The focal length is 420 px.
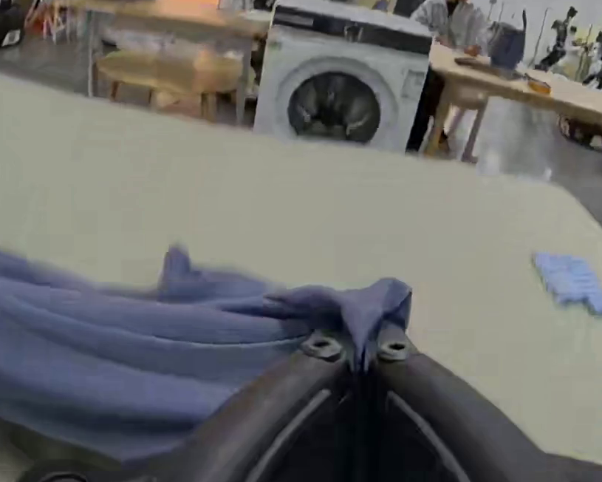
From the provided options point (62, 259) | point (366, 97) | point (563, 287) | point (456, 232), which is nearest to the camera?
point (62, 259)

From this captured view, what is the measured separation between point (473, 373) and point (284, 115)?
1.27m

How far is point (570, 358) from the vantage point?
20.35 inches

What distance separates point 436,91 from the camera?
1.58m

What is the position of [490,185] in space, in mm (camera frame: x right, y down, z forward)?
(471, -124, 967)

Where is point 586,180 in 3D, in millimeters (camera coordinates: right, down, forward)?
(2330, -397, 2895)

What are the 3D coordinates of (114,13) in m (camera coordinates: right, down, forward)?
(-0.783, -0.852, 1.413)

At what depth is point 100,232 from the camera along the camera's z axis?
604 mm

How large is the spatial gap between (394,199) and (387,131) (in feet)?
2.58

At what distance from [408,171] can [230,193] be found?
0.44 m

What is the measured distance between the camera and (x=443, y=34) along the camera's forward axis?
7.933 feet

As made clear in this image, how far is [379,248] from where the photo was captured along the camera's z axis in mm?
694

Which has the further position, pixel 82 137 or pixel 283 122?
pixel 283 122

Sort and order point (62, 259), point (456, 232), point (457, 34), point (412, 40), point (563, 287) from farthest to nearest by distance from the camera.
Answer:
point (457, 34), point (412, 40), point (456, 232), point (563, 287), point (62, 259)

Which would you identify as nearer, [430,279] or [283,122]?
[430,279]

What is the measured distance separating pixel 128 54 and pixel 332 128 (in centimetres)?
118.1

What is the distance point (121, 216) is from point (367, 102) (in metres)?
1.12

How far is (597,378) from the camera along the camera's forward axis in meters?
0.48

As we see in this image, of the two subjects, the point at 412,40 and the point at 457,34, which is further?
the point at 457,34

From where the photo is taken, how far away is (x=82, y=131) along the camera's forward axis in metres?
0.85

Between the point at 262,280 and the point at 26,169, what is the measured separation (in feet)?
1.64

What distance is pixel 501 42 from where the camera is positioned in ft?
5.71

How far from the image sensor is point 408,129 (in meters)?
1.52
